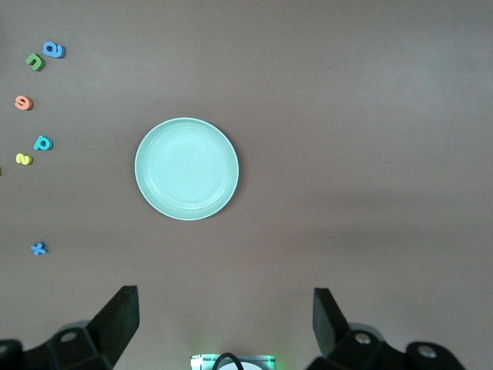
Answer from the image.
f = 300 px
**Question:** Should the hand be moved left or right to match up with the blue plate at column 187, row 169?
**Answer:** Left.

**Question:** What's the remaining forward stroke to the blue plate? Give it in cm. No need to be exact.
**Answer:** 43 cm.

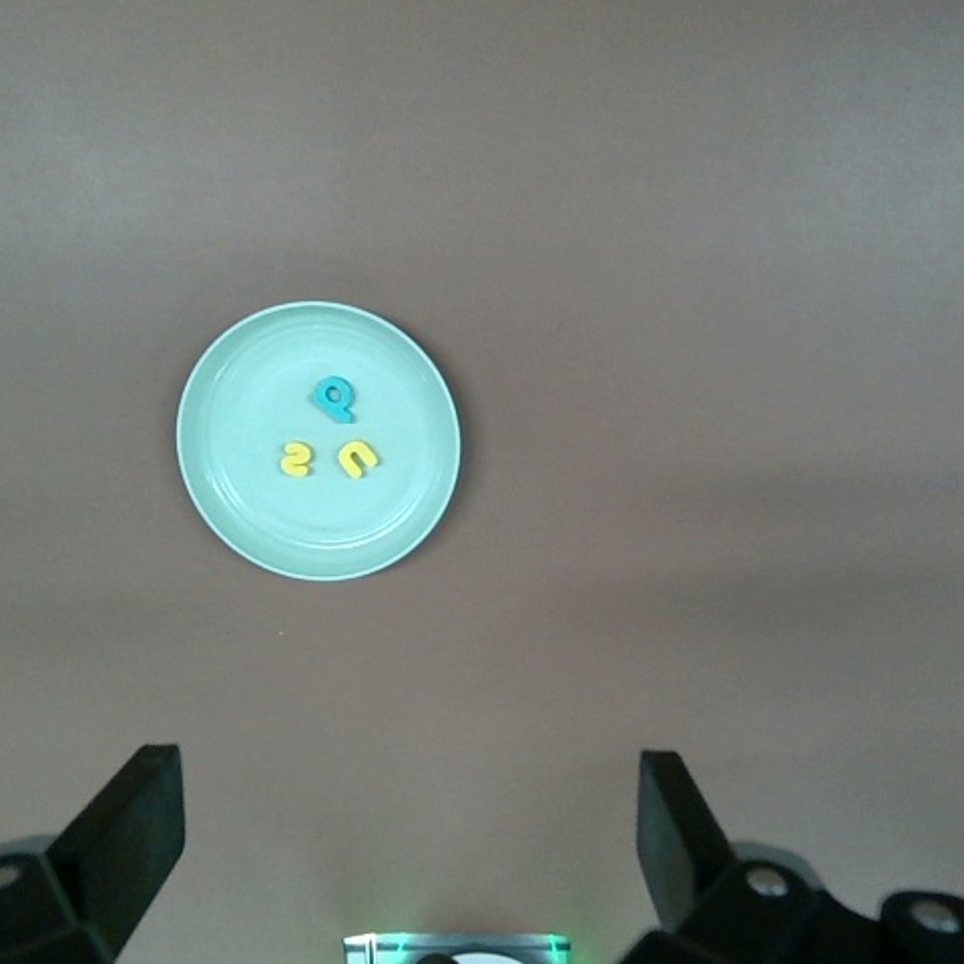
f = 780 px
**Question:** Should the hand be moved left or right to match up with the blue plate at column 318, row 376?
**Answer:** Left.

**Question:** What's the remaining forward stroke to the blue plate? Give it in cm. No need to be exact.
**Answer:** 40 cm.

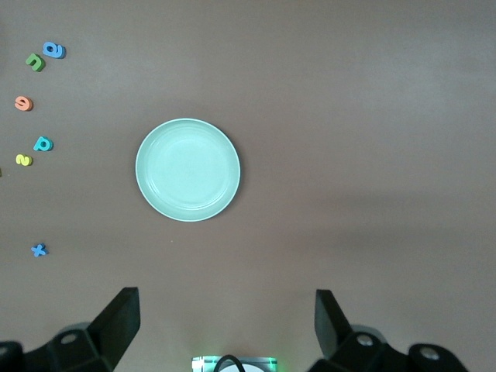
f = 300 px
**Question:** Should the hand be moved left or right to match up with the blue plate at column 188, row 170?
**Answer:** Left.

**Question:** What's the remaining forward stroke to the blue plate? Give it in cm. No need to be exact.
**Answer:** 43 cm.

